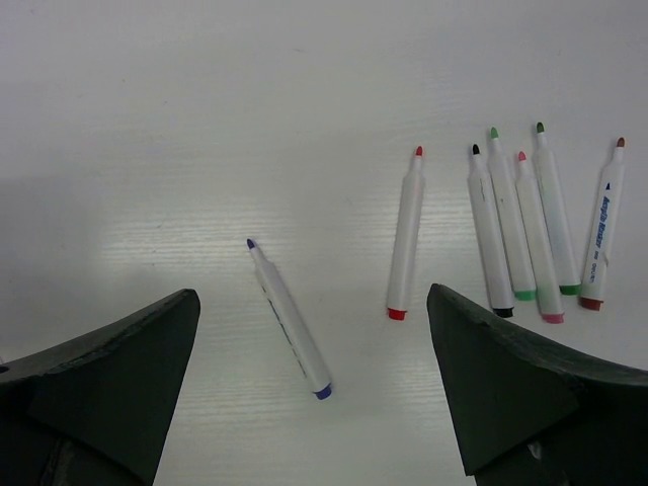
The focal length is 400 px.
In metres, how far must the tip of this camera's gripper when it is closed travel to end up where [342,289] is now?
0.112

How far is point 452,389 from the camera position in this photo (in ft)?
0.401

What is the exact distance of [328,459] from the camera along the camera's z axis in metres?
0.255

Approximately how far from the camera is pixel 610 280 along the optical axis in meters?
0.256

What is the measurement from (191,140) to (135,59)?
2.69 inches

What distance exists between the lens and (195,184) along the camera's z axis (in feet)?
0.862

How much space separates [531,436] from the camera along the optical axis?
75 millimetres

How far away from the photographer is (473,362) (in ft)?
0.342

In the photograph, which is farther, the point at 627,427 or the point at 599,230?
the point at 599,230

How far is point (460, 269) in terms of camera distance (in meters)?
0.258

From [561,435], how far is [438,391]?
0.202 m

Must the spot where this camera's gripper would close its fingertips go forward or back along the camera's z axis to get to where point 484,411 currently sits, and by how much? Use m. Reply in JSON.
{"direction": "back", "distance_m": 0.052}

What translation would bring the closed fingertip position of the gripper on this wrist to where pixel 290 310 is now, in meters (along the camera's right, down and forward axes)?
(-0.018, 0.022, 0.107)

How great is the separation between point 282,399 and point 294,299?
6.5 cm

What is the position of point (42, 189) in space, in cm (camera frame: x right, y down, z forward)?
(-18.9, -3.8, 26.4)

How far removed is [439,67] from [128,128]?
21.1 centimetres

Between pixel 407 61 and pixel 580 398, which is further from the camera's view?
pixel 407 61

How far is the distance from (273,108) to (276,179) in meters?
0.047

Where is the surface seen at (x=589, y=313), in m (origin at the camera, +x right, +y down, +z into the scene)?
(0.170, 0.043, 0.255)

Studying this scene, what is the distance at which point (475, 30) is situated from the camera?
264 millimetres

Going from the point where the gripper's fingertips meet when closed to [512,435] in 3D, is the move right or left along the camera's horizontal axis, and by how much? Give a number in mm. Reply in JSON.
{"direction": "right", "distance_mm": 44}

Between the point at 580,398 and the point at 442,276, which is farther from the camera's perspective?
the point at 442,276

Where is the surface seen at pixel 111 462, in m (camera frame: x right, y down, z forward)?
(-0.049, 0.049, 0.090)

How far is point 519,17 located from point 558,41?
0.030 meters

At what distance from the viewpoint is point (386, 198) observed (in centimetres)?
26.1
